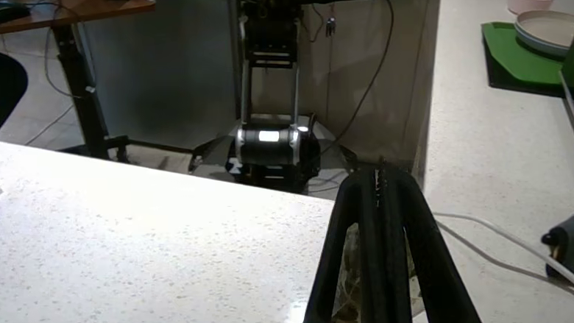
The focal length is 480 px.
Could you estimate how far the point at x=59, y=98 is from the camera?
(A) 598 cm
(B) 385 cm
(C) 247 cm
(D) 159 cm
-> (C) 247 cm
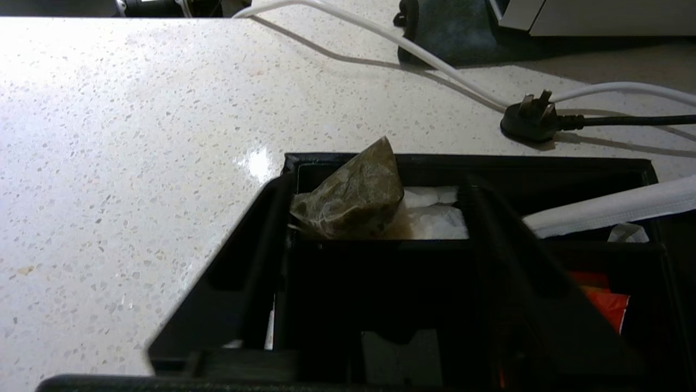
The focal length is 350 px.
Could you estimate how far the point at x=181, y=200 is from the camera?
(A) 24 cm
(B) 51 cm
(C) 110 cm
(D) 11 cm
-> (A) 24 cm
